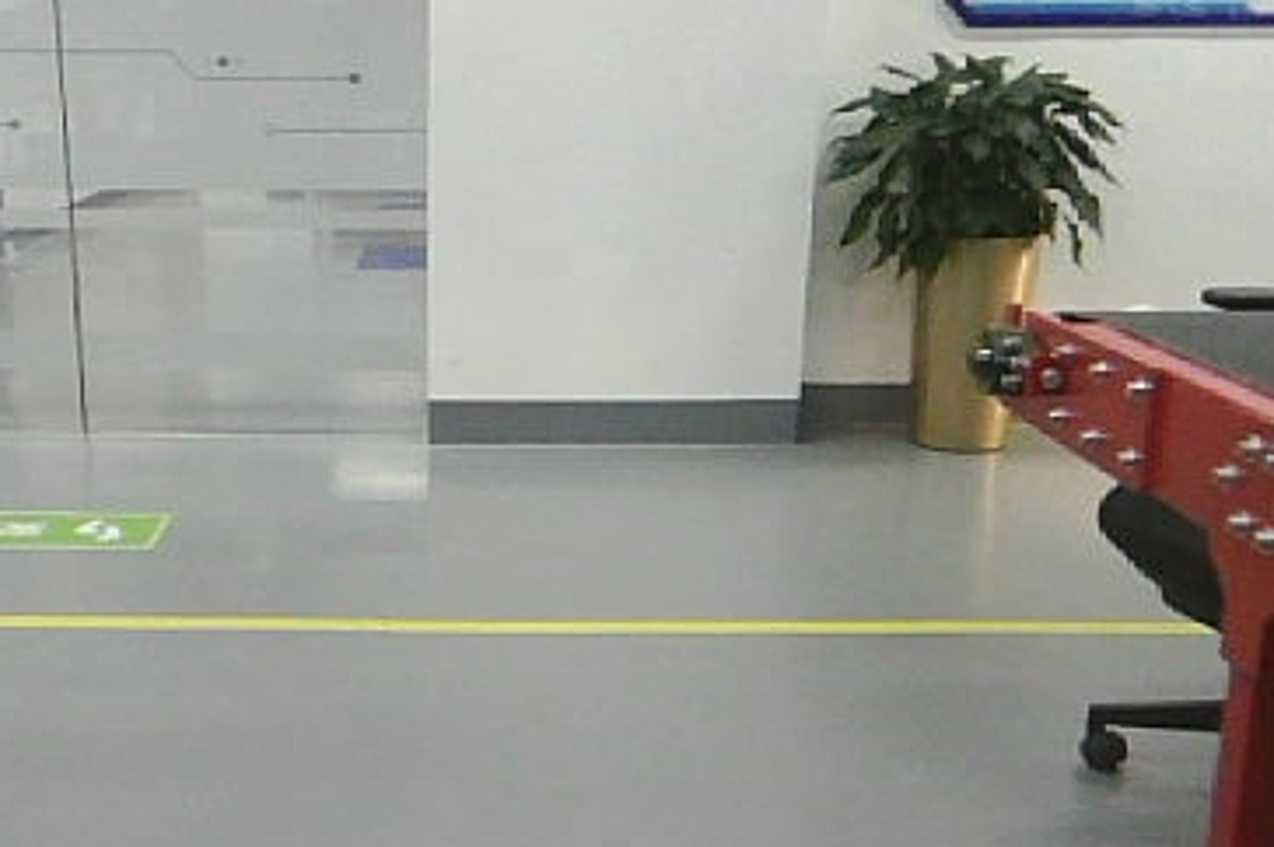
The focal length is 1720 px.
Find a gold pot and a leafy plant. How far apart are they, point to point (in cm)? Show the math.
Gold pot: at (985, 274), depth: about 418.1 cm
Leafy plant: at (978, 145), depth: about 394.5 cm
Difference across the image: about 26.7 cm
Depth difference = 418.1 - 394.5 = 23.6 cm
Straight-line distance = sqrt(difference across the image^2 + depth difference^2) = sqrt(26.7^2 + 23.6^2) = 35.6 cm
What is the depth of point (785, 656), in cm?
291.3
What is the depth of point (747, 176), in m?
4.22
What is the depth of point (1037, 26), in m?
4.31
